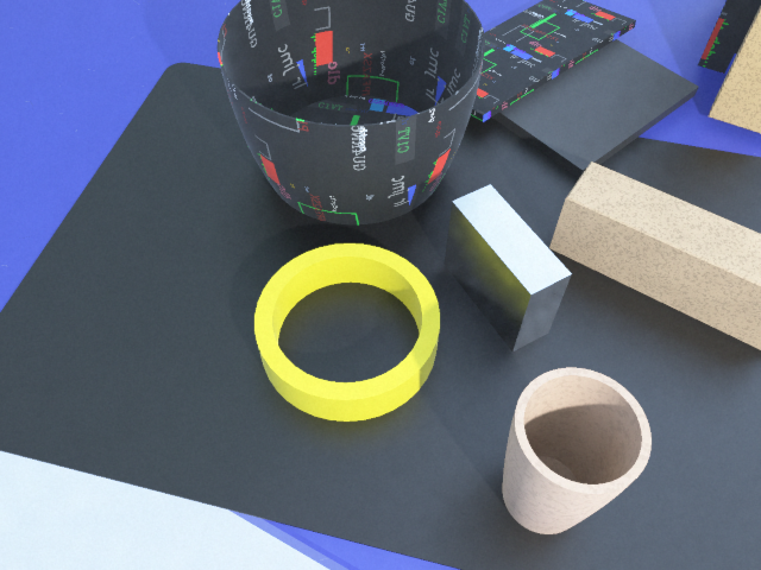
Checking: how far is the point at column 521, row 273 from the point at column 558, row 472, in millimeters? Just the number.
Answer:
94
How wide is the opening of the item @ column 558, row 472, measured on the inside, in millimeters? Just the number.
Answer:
44
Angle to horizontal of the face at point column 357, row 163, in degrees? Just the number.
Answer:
85
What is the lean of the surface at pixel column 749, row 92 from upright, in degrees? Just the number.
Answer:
17
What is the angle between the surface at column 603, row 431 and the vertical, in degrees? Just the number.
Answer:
4
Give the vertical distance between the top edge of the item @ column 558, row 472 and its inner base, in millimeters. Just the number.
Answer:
70
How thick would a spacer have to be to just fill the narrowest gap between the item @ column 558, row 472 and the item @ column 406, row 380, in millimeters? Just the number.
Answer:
55
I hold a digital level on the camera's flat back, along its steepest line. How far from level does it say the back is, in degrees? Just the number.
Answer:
35
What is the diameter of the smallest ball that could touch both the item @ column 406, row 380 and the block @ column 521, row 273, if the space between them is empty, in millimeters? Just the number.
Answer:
25
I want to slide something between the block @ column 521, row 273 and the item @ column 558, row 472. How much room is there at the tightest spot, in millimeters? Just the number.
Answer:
51
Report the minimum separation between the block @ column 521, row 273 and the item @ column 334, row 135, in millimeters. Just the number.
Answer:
32
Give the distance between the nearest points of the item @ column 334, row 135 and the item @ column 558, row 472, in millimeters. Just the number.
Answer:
142
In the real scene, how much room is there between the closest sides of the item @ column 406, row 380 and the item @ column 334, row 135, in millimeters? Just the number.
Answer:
26
